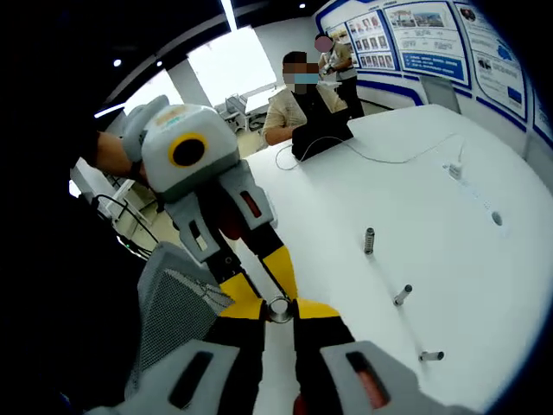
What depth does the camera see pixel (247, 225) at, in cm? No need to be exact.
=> ~14 centimeters.
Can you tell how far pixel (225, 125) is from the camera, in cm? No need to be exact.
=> ~11 centimeters.
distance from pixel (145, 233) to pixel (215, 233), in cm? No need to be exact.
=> ~298 centimeters.
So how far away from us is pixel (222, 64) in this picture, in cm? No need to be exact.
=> ~296 centimeters.
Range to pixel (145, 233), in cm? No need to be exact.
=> ~227 centimeters.
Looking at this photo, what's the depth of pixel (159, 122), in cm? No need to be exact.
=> ~9 centimeters.
